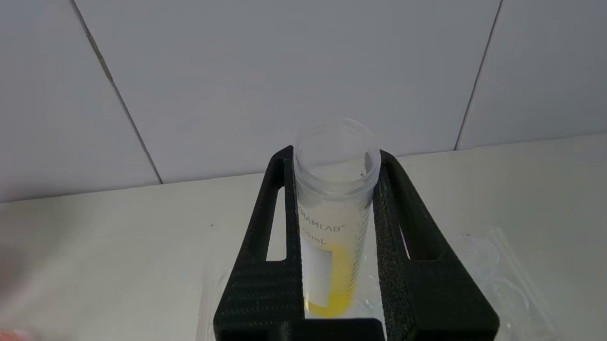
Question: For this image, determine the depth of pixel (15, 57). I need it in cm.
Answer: That's 31.7 centimeters.

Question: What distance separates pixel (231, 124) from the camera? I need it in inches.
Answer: About 15.5 inches.

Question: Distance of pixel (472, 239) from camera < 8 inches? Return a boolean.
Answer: False

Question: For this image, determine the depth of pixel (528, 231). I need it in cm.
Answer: Somewhere near 35.6 centimeters.

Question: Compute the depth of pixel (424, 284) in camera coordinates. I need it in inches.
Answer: 2.8 inches.

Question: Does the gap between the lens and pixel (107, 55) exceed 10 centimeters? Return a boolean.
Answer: True

